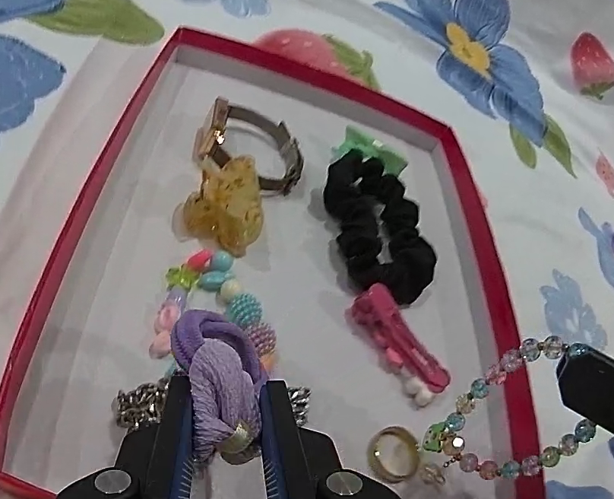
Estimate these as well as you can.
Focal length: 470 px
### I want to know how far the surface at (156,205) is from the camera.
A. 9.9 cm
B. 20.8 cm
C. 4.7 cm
B

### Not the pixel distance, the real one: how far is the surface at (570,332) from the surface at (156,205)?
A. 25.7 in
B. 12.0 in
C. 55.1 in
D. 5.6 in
B

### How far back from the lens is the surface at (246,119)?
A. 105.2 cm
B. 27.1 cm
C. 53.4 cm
B

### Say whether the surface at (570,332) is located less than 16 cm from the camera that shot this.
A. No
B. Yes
A

